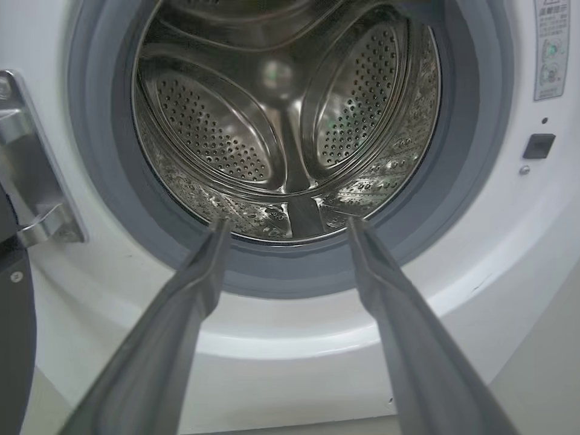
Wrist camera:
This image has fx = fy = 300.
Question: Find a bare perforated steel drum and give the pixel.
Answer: <284, 121>

